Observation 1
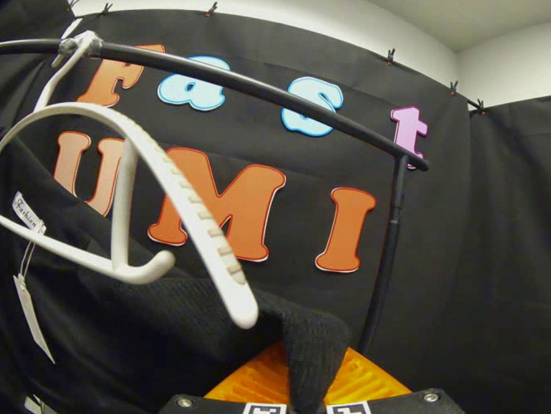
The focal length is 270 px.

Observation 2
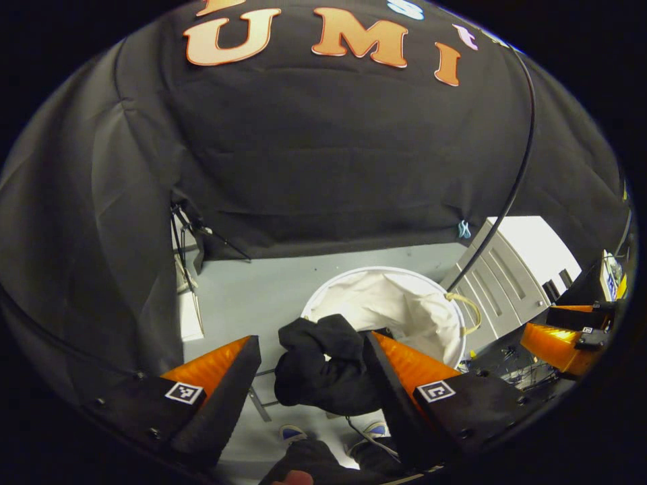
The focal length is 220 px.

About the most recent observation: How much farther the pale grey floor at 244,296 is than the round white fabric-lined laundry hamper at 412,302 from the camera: 37.2 cm.
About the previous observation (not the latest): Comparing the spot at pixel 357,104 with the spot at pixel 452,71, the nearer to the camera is the spot at pixel 357,104.
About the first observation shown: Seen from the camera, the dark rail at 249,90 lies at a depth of 22.1 cm.
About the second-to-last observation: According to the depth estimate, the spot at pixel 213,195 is 80.0 cm from the camera.
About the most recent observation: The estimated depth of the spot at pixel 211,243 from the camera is 99.3 cm.
